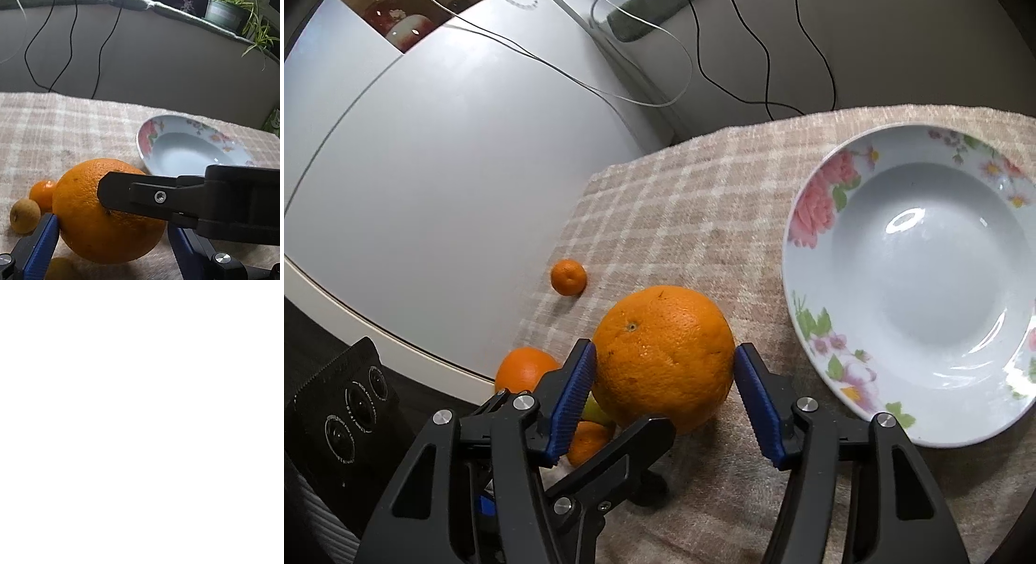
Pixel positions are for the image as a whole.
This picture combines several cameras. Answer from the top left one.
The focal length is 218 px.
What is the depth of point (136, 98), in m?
0.671
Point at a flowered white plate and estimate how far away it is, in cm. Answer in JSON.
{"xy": [186, 147], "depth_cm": 29.1}
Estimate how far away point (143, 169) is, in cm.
25.0
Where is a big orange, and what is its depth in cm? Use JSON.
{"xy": [105, 218], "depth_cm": 11.0}
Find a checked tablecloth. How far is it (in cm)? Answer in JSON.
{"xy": [6, 144], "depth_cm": 22.9}
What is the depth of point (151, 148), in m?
0.250
